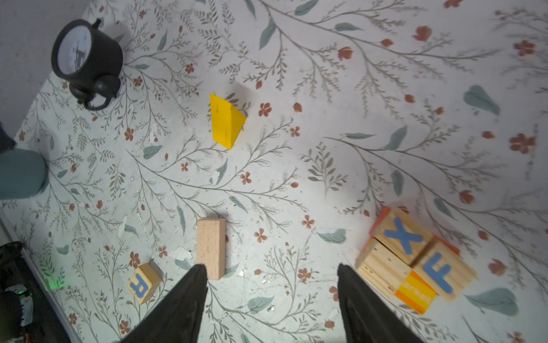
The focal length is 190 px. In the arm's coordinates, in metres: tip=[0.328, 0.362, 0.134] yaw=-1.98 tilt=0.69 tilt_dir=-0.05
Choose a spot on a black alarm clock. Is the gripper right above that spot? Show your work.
Black alarm clock: at (86, 56)
Where the gripper would land: (300, 237)
Error right in the image ≈ -0.302 m
Error up in the image ≈ 0.234 m
Image right, in the arm's axes = (cos(yaw), sin(yaw)) = (cos(-1.98), sin(-1.98)) = (-0.398, -0.917)
Image up, in the arm's axes = (-sin(yaw), cos(yaw)) = (0.917, -0.398)
Move = error right * image right + error up * image up = -0.302 * (-0.398, -0.917) + 0.234 * (0.917, -0.398) = (0.335, 0.184) m
Target = tip + move = (0.328, 0.362) + (0.335, 0.184) = (0.663, 0.546) m
Length of the move = sqrt(0.335^2 + 0.184^2) = 0.382 m
Lined up (within 0.02 m)? 0.382 >= 0.02, so no
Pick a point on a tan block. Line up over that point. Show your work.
Tan block: at (210, 246)
Where the gripper would land: (300, 237)
Error right in the image ≈ -0.097 m
Error up in the image ≈ -0.009 m
Image right, in the arm's axes = (cos(yaw), sin(yaw)) = (cos(-1.98), sin(-1.98)) = (-0.398, -0.917)
Image up, in the arm's axes = (-sin(yaw), cos(yaw)) = (0.917, -0.398)
Move = error right * image right + error up * image up = -0.097 * (-0.398, -0.917) + (-0.009) * (0.917, -0.398) = (0.030, 0.093) m
Target = tip + move = (0.328, 0.362) + (0.030, 0.093) = (0.358, 0.455) m
Length of the move = sqrt(0.030^2 + 0.093^2) = 0.098 m
Lined up before the move (within 0.02 m)? 0.098 >= 0.02, so no
